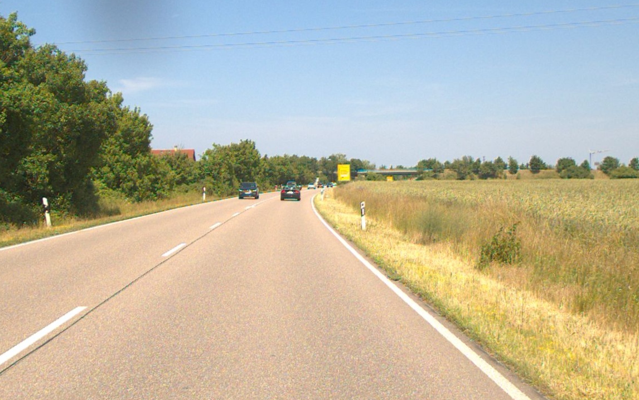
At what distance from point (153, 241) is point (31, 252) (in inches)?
185

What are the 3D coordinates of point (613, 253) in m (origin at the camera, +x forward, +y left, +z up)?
(16.97, -5.45, -0.95)

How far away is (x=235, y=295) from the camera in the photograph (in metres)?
12.5

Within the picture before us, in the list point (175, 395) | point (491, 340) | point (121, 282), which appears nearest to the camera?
point (175, 395)

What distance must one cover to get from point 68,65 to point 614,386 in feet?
127

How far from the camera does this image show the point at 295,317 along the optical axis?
10.6m

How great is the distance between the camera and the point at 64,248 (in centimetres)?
2118

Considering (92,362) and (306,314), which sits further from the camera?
(306,314)

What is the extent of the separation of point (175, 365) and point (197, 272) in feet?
26.4

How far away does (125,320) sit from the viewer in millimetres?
10131

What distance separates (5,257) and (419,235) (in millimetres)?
13240

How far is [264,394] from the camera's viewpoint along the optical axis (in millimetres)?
6669

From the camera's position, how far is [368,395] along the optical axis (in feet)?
22.1

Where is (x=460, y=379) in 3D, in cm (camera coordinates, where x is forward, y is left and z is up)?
(736, -114, -138)

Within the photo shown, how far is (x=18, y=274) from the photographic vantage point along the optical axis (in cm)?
1533

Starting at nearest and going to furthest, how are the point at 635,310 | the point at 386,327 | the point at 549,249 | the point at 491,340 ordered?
the point at 491,340, the point at 386,327, the point at 635,310, the point at 549,249

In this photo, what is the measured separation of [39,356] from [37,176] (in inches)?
1196

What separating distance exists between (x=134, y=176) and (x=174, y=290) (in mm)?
46527

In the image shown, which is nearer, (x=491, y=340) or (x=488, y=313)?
(x=491, y=340)

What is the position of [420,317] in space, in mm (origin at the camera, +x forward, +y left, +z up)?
(10699, -1189, -1310)

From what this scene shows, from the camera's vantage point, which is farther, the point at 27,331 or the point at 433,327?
the point at 433,327

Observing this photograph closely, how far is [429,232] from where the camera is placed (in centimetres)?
2567

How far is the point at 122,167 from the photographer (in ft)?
192
